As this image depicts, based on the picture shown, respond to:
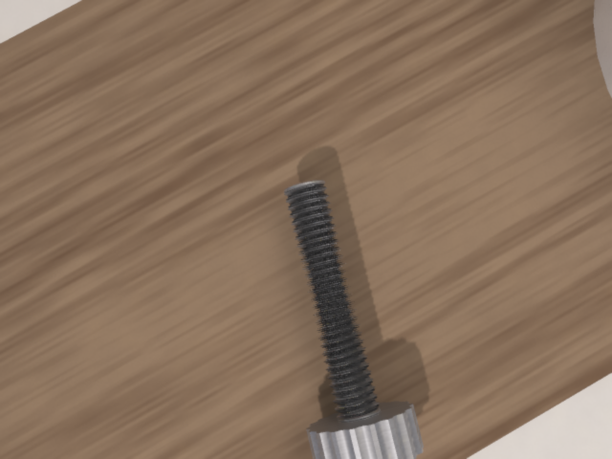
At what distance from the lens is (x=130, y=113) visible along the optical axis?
0.270 metres

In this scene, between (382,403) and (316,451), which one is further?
(382,403)

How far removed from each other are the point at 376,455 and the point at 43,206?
0.512 ft

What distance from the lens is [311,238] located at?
0.788 ft

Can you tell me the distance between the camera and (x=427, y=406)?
25.9 cm

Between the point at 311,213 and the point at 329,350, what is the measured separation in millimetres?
48

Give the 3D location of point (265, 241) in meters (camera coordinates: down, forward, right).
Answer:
(0.005, 0.265, -0.016)

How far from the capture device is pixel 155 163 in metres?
0.268

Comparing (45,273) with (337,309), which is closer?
(337,309)

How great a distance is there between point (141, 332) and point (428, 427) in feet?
0.378

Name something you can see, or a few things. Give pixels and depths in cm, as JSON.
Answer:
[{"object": "bolt", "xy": [344, 351], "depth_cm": 23.7}]

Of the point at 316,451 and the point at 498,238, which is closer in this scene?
the point at 316,451

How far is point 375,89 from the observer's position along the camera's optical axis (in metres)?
0.271

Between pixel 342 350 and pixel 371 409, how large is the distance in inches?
0.88

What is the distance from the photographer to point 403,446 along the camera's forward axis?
0.225 metres

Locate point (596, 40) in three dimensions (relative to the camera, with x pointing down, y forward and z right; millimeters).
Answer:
(-75, 273, 116)

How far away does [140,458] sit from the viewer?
0.257m

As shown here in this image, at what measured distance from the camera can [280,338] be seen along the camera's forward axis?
0.857 ft
